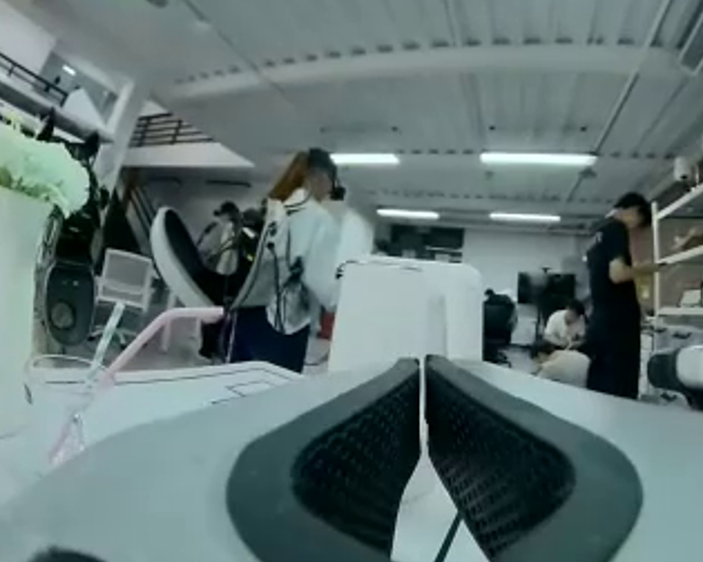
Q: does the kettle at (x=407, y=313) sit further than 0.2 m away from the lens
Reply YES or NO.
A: YES
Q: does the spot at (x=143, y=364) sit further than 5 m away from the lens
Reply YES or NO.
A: NO
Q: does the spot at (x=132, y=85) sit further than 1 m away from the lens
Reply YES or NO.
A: YES
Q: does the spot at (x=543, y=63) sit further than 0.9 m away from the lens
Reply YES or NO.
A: YES
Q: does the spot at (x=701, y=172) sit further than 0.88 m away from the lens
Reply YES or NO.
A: YES
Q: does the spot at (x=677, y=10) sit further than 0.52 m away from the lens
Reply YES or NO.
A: YES
